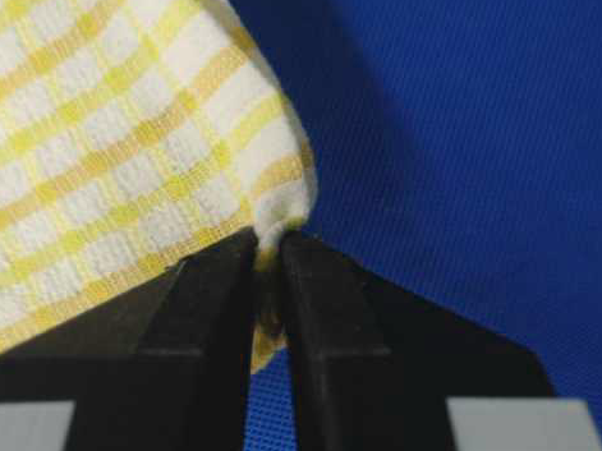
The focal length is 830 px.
ok so point (188, 323) and point (531, 295), which one is further away from the camera in this shot
Answer: That's point (531, 295).
Tell me if point (28, 366) is farther away than point (440, 243).
Answer: No
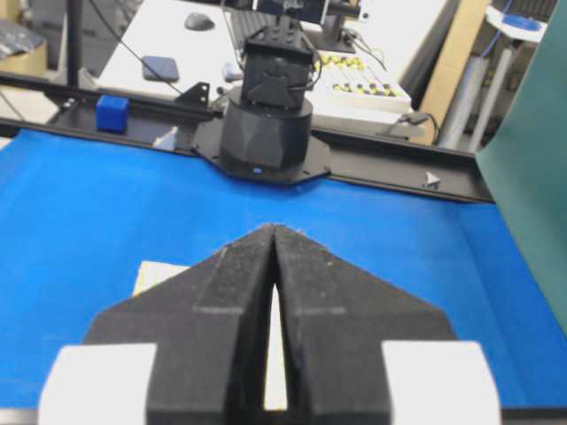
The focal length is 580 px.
ok so point (345, 403) and point (327, 112), which one is further away from the camera in this shot
Answer: That's point (327, 112).
Tell me if point (404, 405) is farther away than point (547, 322).
Answer: No
